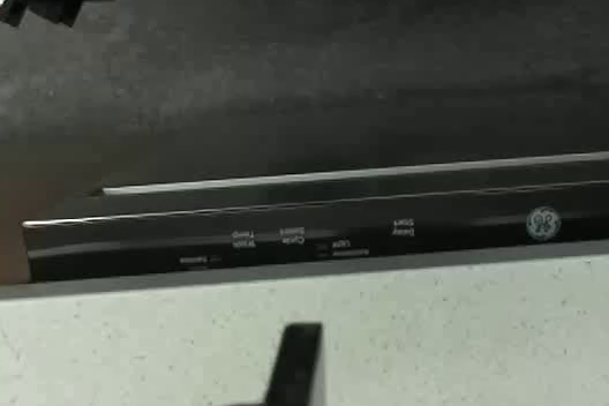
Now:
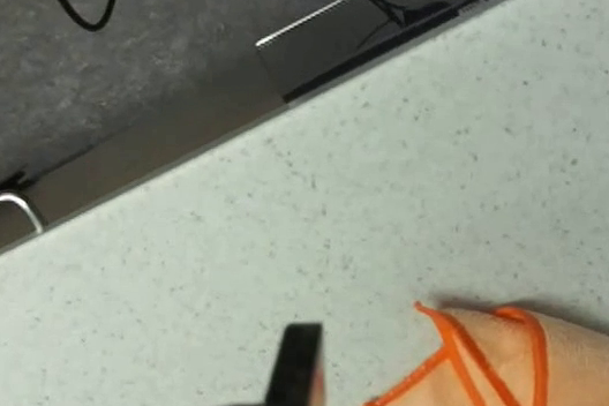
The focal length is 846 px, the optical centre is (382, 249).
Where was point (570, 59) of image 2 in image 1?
[227, 336]
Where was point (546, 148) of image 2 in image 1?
[194, 387]
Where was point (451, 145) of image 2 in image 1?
[128, 363]
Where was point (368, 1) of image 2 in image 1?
[117, 229]
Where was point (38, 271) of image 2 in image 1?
out of view
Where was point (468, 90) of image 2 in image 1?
[152, 332]
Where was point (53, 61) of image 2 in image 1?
out of view
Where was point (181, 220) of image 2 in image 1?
out of view
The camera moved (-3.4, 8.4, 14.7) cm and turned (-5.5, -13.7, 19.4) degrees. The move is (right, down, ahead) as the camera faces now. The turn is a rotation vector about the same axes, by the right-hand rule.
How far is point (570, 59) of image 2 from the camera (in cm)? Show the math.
Same point in image 1: (227, 336)
Lens distortion: small
Corrected for the turn = (227, 336) rotated by (5.5, 13.7, -19.4) degrees = (451, 267)
Disparity in y = 267 - 59 = 208 px
Pixels from centre = 267 - 249 = 18 px
Depth = (focal length · move down - pixels from centre · move ahead) / disparity = (846 · 8.4 - 18 · 14.7) / 208 = (7106.4 - 264.6) / 208 = 6841.8 / 208 = 32.9 cm
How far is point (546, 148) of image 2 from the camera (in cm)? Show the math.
Same point in image 1: (194, 387)
Lens distortion: small
Corrected for the turn = (194, 387) rotated by (5.5, 13.7, -19.4) degrees = (438, 323)
Disparity in y = 323 - 148 = 175 px
Pixels from centre = 323 - 249 = 74 px
Depth = (focal length · move down - pixels from centre · move ahead) / disparity = (846 · 8.4 - 74 · 14.7) / 175 = (7106.4 - 1087.8) / 175 = 6018.6 / 175 = 34.4 cm
